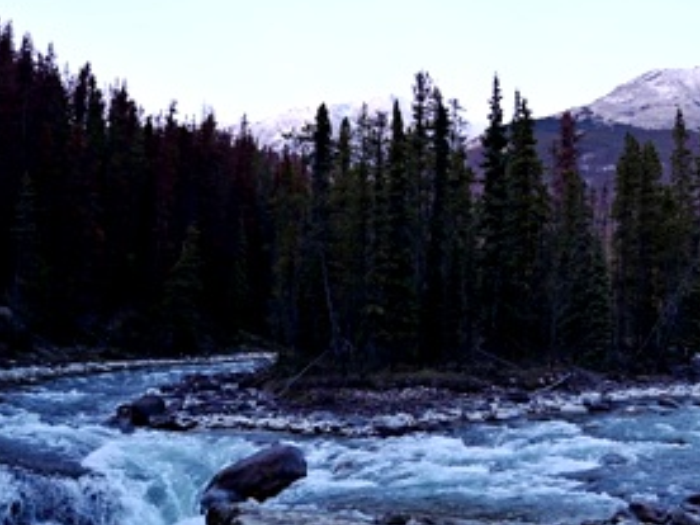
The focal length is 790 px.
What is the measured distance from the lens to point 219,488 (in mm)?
17058

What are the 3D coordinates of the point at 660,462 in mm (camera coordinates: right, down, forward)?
(7996, 5146, 19548)

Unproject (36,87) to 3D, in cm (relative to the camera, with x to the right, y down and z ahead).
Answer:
(-2988, -1682, 7910)

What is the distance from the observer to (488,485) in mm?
17228

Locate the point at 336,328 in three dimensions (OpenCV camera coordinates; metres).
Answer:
(-0.60, 3.27, 39.14)

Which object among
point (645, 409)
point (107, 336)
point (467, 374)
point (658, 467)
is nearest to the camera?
point (658, 467)

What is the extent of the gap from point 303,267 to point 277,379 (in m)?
11.3

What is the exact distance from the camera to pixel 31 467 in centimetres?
1702

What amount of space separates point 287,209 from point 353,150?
1406 centimetres

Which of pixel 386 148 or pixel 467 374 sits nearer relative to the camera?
pixel 467 374

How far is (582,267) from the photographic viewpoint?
50.5 m

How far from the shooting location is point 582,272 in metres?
50.5

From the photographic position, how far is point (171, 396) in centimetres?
3487

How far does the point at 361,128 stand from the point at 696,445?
34068 mm

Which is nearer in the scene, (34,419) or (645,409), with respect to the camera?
(34,419)

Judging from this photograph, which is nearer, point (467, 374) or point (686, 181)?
point (467, 374)

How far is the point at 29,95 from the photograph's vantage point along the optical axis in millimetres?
76935

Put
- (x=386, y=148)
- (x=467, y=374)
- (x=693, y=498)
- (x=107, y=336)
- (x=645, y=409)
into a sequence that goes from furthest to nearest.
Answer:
(x=107, y=336) → (x=386, y=148) → (x=467, y=374) → (x=645, y=409) → (x=693, y=498)

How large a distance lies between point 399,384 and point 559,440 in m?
12.9

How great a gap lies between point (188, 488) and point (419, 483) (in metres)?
5.22

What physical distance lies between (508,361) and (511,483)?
89.9ft

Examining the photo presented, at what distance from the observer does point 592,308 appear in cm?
5040

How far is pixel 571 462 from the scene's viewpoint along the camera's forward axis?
19744 millimetres
